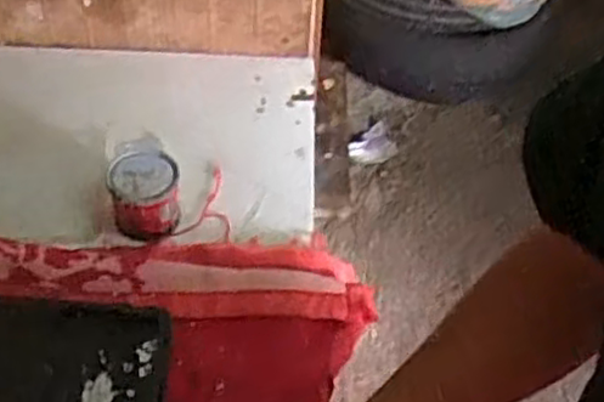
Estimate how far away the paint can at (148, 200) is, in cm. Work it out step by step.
Edge pixels: (146, 147), (146, 241)
Real size ≈ 9.7 cm
Size in the image = 241 - 147 = 94 px
Focal length ≈ 840 px
Distance = focal length × real size / size in the image = 840 × 9.7 / 94 = 86.7 cm
